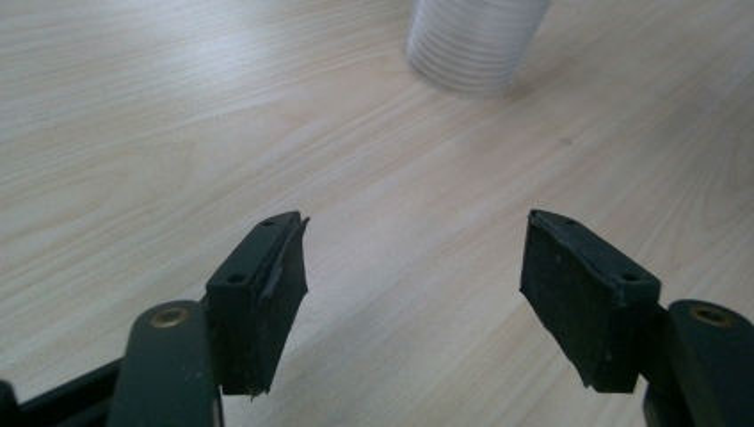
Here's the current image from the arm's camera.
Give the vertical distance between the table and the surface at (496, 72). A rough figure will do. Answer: 16 millimetres
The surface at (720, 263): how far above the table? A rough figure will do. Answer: 0 millimetres
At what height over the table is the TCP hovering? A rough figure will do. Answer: 47 millimetres
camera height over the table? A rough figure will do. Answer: 144 millimetres
